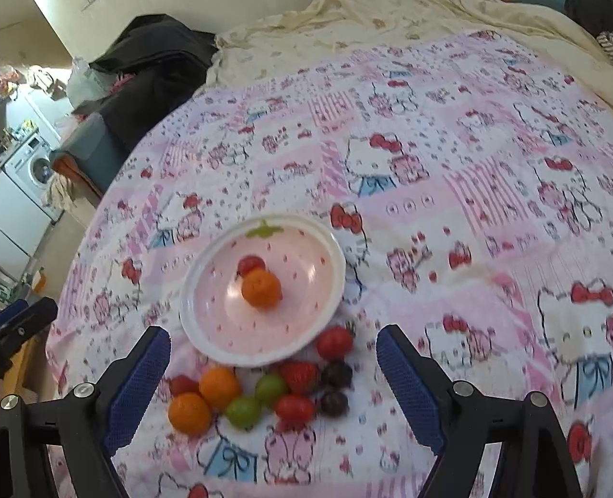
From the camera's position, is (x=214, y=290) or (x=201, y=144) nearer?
(x=214, y=290)

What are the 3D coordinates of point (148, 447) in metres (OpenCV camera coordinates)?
(-0.155, 0.205, 0.219)

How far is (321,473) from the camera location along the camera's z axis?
0.184 meters

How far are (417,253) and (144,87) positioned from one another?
0.968 meters

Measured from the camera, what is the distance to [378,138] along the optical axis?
1.389 ft

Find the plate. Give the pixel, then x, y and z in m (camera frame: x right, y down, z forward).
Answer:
(335, 276), at (0.030, 0.028, 0.306)

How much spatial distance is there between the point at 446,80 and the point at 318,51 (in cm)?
52.3

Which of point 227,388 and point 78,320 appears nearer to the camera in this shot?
point 227,388

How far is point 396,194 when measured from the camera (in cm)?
34.8

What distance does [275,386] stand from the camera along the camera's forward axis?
0.243m

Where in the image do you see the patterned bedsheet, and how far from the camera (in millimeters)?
(477, 198), 298 millimeters

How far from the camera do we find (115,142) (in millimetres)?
582

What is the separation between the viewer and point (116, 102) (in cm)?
61.7

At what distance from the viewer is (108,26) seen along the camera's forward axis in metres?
0.966

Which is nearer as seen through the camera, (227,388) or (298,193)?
(227,388)

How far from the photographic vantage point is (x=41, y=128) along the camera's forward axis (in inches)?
72.15

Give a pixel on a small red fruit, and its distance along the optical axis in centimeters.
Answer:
[251,263], 33.7 centimeters

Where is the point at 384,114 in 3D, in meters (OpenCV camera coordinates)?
(0.138, -0.227, 0.459)

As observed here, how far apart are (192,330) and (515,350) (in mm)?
327

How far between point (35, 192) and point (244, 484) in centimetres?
292.8
